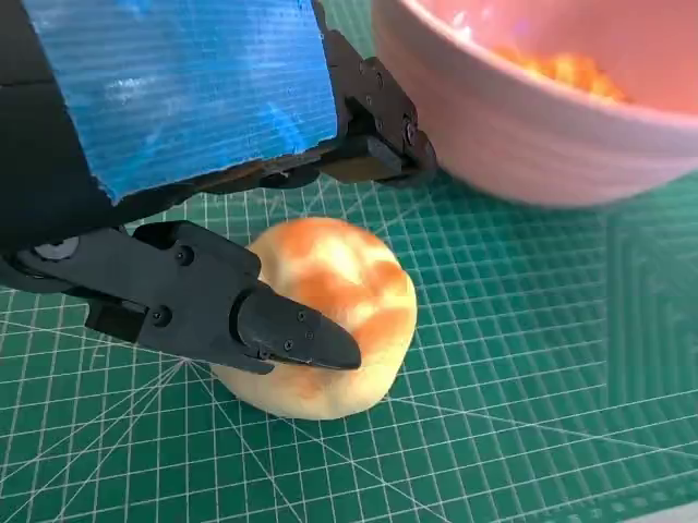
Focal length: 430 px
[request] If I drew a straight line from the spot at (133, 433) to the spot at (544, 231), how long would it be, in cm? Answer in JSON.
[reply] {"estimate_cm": 21.0}
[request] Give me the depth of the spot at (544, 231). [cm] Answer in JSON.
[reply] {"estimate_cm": 22.6}
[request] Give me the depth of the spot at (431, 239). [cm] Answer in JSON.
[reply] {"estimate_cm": 21.4}
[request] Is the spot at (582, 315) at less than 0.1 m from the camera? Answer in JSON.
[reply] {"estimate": false}
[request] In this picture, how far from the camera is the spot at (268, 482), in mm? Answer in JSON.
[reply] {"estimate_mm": 148}
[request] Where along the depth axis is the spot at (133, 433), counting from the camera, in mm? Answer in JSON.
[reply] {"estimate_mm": 150}
